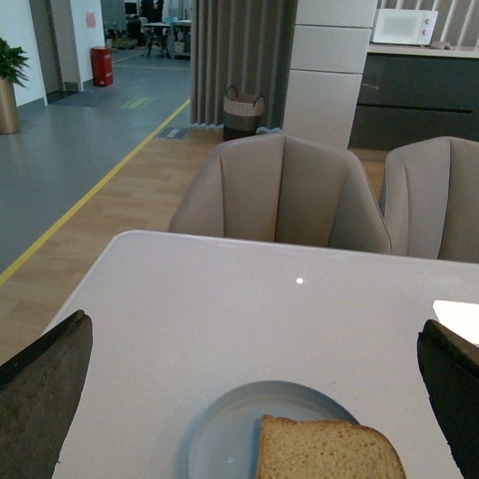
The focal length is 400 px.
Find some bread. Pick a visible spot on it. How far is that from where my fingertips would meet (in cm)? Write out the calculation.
Where the fingertips would meet: pixel (251, 329), depth ≈ 10.2 cm
Bread: pixel (329, 452), depth ≈ 39.8 cm
Ahead = object depth - fingertip depth = 39.8 - 10.2 = 29.6 cm
Right of the fingertips ≈ 10.5 cm
Down from the fingertips ≈ 18.7 cm
Straight-line distance = sqrt(ahead^2 + right^2 + down^2) = sqrt(29.6^2 + 10.5^2 + 18.7^2) = 36.6 cm
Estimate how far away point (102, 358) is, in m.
0.555
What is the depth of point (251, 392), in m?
0.473
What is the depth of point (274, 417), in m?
0.441
